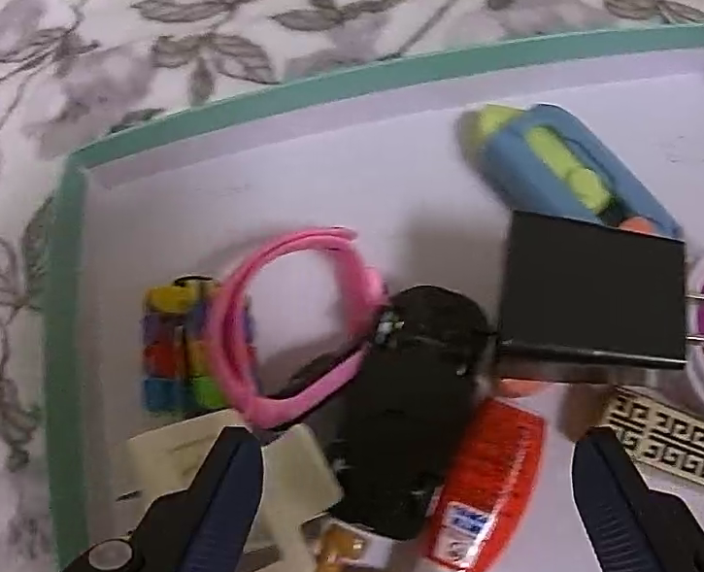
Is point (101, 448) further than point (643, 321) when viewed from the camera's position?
Yes

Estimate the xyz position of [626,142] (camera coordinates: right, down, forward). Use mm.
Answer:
(104, -56, 207)

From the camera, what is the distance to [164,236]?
22.7 cm

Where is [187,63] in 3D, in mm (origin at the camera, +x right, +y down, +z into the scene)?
(-78, -103, 258)

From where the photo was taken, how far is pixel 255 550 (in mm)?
145

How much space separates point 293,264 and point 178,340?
0.180ft

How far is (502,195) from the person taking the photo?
0.208m

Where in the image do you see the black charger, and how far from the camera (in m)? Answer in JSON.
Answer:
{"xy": [589, 302], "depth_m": 0.140}

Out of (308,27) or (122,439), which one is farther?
(308,27)

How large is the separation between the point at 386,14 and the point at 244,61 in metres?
0.068

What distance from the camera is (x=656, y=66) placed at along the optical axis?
209 mm

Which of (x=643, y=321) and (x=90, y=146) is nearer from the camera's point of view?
(x=643, y=321)

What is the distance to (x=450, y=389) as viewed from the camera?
165mm

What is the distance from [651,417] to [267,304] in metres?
0.133

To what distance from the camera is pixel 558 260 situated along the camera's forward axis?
0.144m

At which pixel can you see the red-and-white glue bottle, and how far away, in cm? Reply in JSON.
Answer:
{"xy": [483, 495], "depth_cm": 15.6}

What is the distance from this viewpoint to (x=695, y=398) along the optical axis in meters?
0.157

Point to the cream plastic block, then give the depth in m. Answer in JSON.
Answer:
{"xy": [184, 454], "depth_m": 0.146}

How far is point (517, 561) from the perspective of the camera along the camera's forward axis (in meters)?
0.166

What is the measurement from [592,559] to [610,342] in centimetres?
7.7
